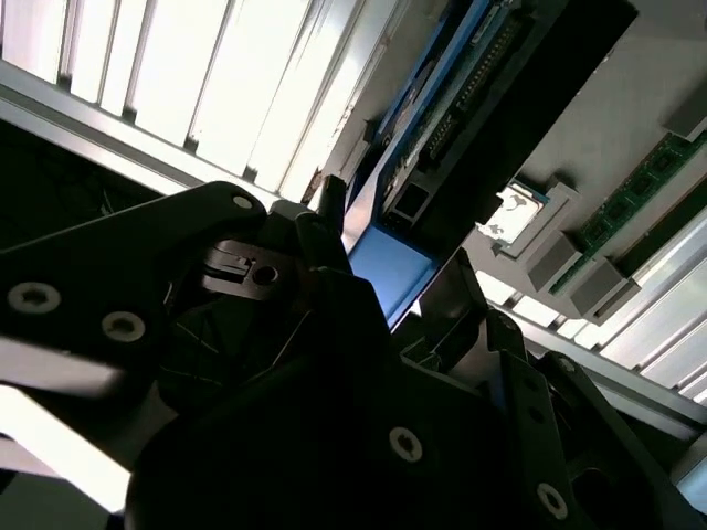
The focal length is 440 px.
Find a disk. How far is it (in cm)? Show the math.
Location: (512, 215)
Edges: (491, 237), (528, 190)
Apparent size = sqrt((528 - 491)**2 + (237 - 190)**2) = 60 px
Actual size ~ 3.4 cm
Depth = focal length * actual size / apparent size = 440 * 3.4 / 60 = 24.9 cm
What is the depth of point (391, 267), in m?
0.116
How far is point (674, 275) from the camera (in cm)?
28.9
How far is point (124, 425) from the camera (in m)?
0.063
